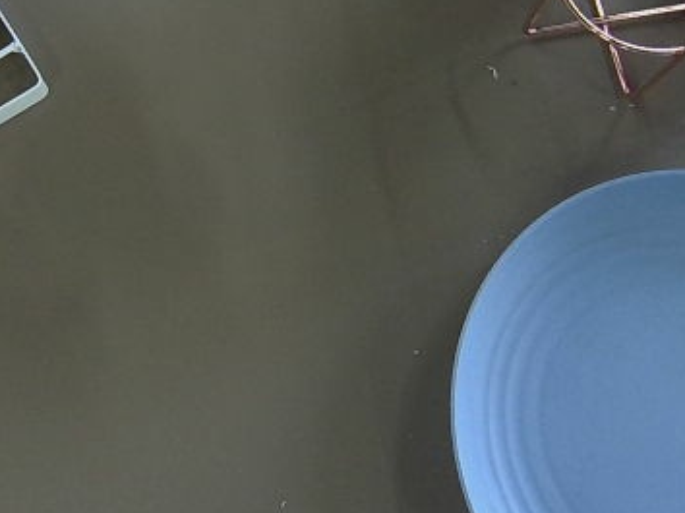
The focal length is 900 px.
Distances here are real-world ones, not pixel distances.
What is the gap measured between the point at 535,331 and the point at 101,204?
0.699ft

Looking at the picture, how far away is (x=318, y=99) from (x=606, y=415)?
19.9 centimetres

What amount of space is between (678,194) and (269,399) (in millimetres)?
210

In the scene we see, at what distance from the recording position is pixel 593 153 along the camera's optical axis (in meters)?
0.46

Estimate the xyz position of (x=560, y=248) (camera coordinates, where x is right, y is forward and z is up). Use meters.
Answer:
(0.099, 0.427, 0.004)

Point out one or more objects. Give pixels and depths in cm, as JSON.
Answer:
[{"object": "plate", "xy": [678, 411], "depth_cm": 43.2}]

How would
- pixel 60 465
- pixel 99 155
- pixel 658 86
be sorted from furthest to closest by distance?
pixel 658 86 → pixel 99 155 → pixel 60 465

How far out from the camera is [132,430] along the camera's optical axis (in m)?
0.41

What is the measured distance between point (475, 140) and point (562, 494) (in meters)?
0.17

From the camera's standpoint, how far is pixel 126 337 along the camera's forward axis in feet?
1.38

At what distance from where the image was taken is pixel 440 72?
0.46 meters

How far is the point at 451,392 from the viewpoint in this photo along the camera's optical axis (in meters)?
0.40

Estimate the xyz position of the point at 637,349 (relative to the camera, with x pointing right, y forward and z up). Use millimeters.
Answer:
(134, 436, -42)

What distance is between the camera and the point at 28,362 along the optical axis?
0.41 metres

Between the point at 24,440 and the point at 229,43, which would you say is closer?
the point at 24,440

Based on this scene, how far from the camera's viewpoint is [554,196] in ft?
1.48

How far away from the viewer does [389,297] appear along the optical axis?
43.4cm

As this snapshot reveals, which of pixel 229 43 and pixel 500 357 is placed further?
pixel 229 43
